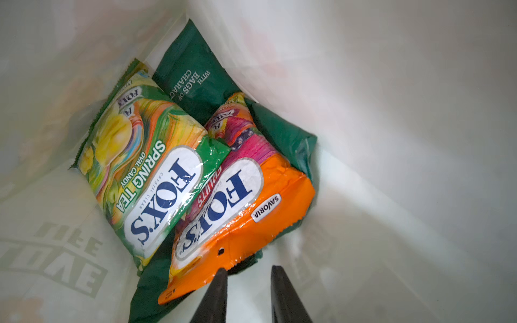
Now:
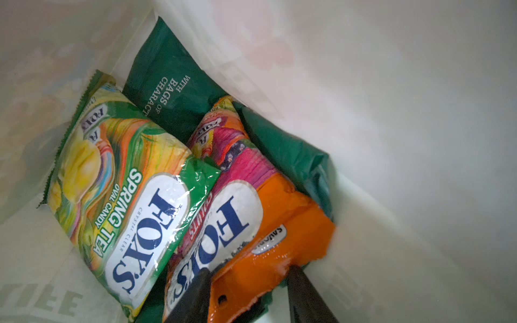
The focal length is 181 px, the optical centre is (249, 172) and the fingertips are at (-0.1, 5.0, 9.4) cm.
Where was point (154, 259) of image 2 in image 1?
[168, 216]
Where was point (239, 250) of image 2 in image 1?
[242, 211]
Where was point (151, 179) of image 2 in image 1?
[173, 150]
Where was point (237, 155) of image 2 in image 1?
[246, 139]
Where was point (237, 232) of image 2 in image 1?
[242, 197]
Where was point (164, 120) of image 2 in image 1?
[184, 106]
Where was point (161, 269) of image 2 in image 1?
[172, 226]
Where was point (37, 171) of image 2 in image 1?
[74, 137]
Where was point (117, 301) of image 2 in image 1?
[130, 253]
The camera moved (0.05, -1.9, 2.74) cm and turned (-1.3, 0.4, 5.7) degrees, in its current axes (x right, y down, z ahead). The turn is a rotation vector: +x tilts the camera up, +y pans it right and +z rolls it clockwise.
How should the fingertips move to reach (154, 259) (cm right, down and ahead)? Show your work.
Match in image 1: (168, 216)
Lens distortion: small
Without the rotation = (168, 216) rotated by (1.3, -0.4, -5.7) degrees = (172, 220)
Disparity in y = 220 - 259 = -39 px
Pixels from centre = 220 - 172 = 48 px
Depth = (focal length * move down - pixels from centre * move ahead) / disparity = (181 * (-1.9) - 48 * 2.74) / (-39) = (-343.9 - 131.52) / (-39) = -475.42 / (-39) = 12.2 cm
Right of the camera ≈ -6.4 cm
Down from the camera ≈ 5.4 cm
From the fingertips = (right, down, depth) - fingertips = (-6.4, 5.4, 12.2) - (-0.1, 5.0, 9.4) = (-6.3, 0.4, 2.8) cm
Would the fingertips close on that exact spot? no
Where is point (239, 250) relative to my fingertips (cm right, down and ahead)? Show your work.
Match in image 1: (242, 211)
Lens distortion: small
Without the rotation = (242, 211) rotated by (1.3, -0.4, -5.7) degrees = (244, 207)
Disparity in y = 207 - 250 = -43 px
Pixels from centre = 207 - 172 = 35 px
Depth = (focal length * move down - pixels from centre * move ahead) / disparity = (181 * (-1.9) - 35 * 2.74) / (-43) = (-343.9 - 95.9) / (-43) = -439.8 / (-43) = 10.2 cm
Right of the camera ≈ -0.6 cm
Down from the camera ≈ 4.1 cm
From the fingertips = (right, down, depth) - fingertips = (-0.6, 4.1, 10.2) - (-0.1, 5.0, 9.4) = (-0.5, -0.9, 0.8) cm
Would the fingertips close on that exact spot? maybe
